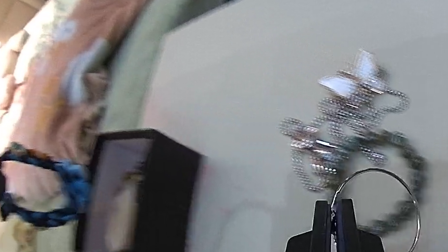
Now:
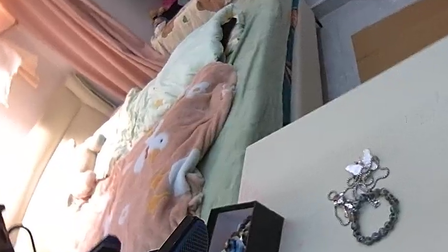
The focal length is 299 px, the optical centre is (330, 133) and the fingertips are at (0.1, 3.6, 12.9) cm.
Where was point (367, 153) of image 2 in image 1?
[365, 59]
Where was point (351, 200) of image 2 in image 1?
[330, 143]
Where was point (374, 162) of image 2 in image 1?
[378, 79]
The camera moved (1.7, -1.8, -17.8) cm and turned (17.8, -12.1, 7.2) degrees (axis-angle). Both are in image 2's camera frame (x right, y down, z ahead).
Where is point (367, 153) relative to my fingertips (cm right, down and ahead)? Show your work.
Match in image 1: (365, 59)
Lens distortion: small
Corrected for the turn = (365, 59) rotated by (-17.8, 12.1, -7.2) degrees = (426, 144)
Parallax in x = 426 - 367 = 59 px
Pixels from centre = 426 - 330 = 96 px
Depth = (focal length * move right - pixels from centre * move ahead) / parallax = (299 * 1.7 - 96 * (-17.8)) / 59 = (508.3 - (-1708.8)) / 59 = 2217.1 / 59 = 37.6 cm
Right of the camera = (x - centre x) * depth / focal length = (367 - 330) * 37.6 / 299 = 4.7 cm
Down from the camera = (y - centre y) * depth / focal length = (153 - 133) * 37.6 / 299 = 2.5 cm
From the fingertips = (right, down, depth) - fingertips = (4.7, 2.5, 37.6) - (0.1, 3.6, 12.9) = (4.6, -1.1, 24.7) cm
Between the fingers? no
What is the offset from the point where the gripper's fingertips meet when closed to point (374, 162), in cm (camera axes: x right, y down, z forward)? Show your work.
Match in image 1: (378, 79)
Lens distortion: small
Corrected for the turn = (378, 79) rotated by (-17.8, 12.1, -7.2) degrees = (444, 162)
Parallax in x = 444 - 374 = 70 px
Pixels from centre = 444 - 330 = 114 px
Depth = (focal length * move right - pixels from centre * move ahead) / parallax = (299 * 1.7 - 114 * (-17.8)) / 70 = (508.3 - (-2029.2)) / 70 = 2537.5 / 70 = 36.2 cm
Right of the camera = (x - centre x) * depth / focal length = (374 - 330) * 36.2 / 299 = 5.3 cm
Down from the camera = (y - centre y) * depth / focal length = (162 - 133) * 36.2 / 299 = 3.5 cm
From the fingertips = (right, down, depth) - fingertips = (5.3, 3.5, 36.2) - (0.1, 3.6, 12.9) = (5.2, -0.1, 23.3) cm
Between the fingers? no
